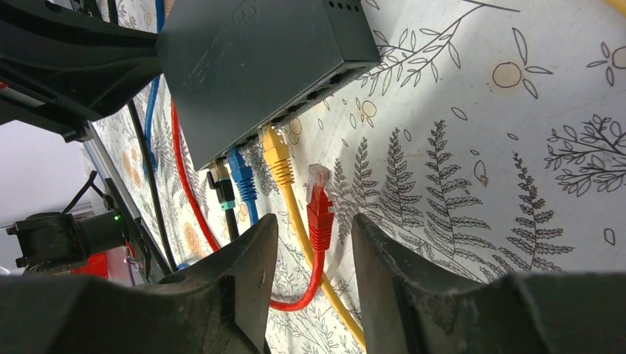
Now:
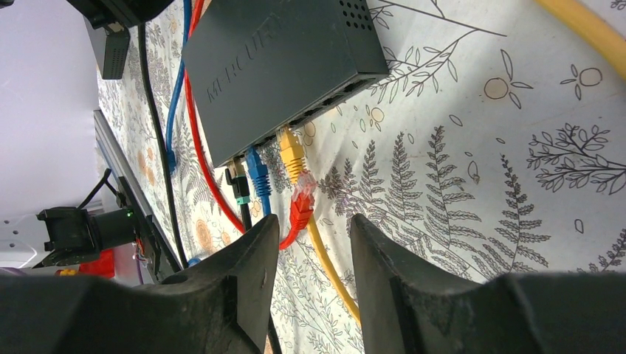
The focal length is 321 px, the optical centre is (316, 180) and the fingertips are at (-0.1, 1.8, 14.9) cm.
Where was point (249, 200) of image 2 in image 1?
[234, 205]
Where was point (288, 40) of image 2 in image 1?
[264, 25]
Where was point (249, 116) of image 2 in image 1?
[229, 113]
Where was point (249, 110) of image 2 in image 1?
[228, 107]
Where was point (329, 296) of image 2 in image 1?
[323, 306]
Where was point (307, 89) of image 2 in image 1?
[288, 82]
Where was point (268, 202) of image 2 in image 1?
[254, 206]
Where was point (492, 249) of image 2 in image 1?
[503, 261]
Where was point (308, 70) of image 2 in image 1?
[288, 60]
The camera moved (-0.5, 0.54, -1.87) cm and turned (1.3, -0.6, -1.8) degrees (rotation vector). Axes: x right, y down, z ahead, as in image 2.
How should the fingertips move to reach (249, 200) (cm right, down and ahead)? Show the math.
In image 1: (234, 205)
Lens distortion: small
Without the rotation = (234, 205) rotated by (-1.3, 0.6, 1.8) degrees = (237, 210)
Parallax in x = 237 − 249 = -12 px
Pixels from centre = 237 − 316 = -79 px
Depth = (focal length × move right − pixels from centre × move ahead) ÷ parallax = (321 × (-0.5) − (-79) × (-1.87)) ÷ (-12) = (-160.5 − 147.73) ÷ (-12) = -308.23 ÷ (-12) = 25.7 cm
Right of the camera = (x − centre x) × depth ÷ focal length = (249 − 316) × 25.7 ÷ 321 = -5.4 cm
Down from the camera = (y − centre y) × depth ÷ focal length = (200 − 180) × 25.7 ÷ 321 = 1.6 cm
Offset = (right, down, depth) − fingertips = (-5.4, 1.6, 25.7) − (-0.1, 1.8, 14.9) = (-5.3, -0.2, 10.8) cm
Is that point where the fingertips would close? no
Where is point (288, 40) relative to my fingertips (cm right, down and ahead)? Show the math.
In image 1: (264, 25)
Lens distortion: small
Without the rotation = (264, 25) rotated by (-1.3, 0.6, 1.8) degrees = (273, 33)
Parallax in x = 273 − 288 = -15 px
Pixels from centre = 273 − 316 = -43 px
Depth = (focal length × move right − pixels from centre × move ahead) ÷ parallax = (321 × (-0.5) − (-43) × (-1.87)) ÷ (-15) = (-160.5 − 80.41) ÷ (-15) = -240.91 ÷ (-15) = 16.1 cm
Right of the camera = (x − centre x) × depth ÷ focal length = (288 − 316) × 16.1 ÷ 321 = -1.4 cm
Down from the camera = (y − centre y) × depth ÷ focal length = (40 − 180) × 16.1 ÷ 321 = -7.0 cm
Offset = (right, down, depth) − fingertips = (-1.4, -7.0, 16.1) − (-0.1, 1.8, 14.9) = (-1.3, -8.8, 1.2) cm
Is that point where the fingertips would close? no
